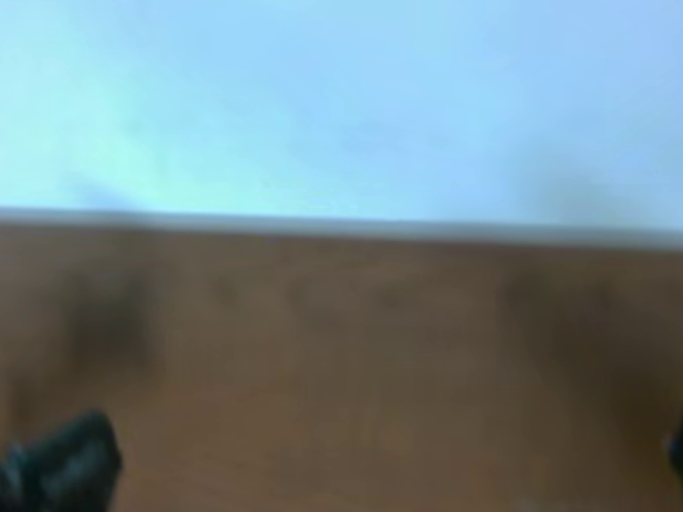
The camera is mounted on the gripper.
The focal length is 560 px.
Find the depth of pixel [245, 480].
51.6 cm
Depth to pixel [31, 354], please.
65.7 cm
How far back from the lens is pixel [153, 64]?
56.7 cm
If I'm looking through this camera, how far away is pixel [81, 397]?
60.7 cm
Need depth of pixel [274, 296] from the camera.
64.4 cm
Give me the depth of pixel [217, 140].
62.6 cm
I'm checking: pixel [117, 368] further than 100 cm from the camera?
No
